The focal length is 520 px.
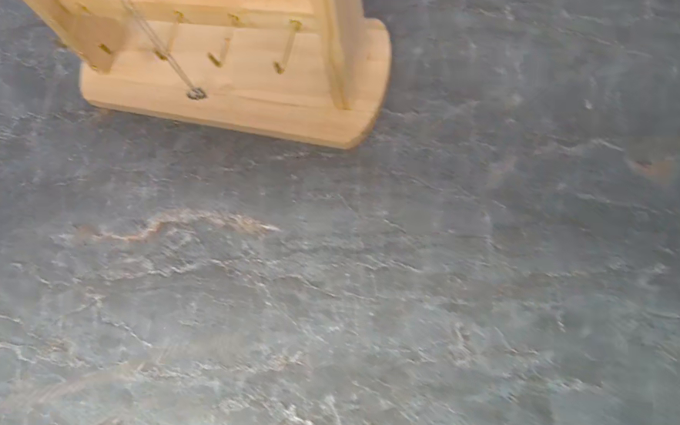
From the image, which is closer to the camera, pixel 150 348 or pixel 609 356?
pixel 609 356

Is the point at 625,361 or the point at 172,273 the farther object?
the point at 172,273

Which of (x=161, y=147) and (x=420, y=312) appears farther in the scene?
(x=161, y=147)

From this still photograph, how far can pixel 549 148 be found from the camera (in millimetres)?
359

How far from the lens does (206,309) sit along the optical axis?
355 millimetres

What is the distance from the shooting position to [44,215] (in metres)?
0.390

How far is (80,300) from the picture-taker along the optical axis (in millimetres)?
366

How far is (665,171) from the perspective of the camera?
349mm

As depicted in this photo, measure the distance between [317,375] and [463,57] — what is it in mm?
219

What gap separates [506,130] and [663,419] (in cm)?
17.0

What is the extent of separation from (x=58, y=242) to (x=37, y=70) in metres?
0.160

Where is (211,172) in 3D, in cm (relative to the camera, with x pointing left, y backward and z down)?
(9.8, -38.2, -2.9)

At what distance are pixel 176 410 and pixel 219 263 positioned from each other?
101 mm

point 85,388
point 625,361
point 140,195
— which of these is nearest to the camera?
point 625,361

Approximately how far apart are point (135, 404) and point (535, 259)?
0.273m

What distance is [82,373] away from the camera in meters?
0.351

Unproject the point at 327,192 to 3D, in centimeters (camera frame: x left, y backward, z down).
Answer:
(1.2, -36.7, -1.3)

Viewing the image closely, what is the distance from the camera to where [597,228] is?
0.344m

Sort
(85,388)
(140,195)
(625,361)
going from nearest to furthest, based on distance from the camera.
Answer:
1. (625,361)
2. (85,388)
3. (140,195)

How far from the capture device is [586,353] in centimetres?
32.6

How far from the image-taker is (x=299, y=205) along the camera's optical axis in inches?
14.45

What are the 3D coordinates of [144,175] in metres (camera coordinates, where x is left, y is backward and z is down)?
(0.155, -0.388, -0.028)

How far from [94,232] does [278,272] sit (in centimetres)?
15.5
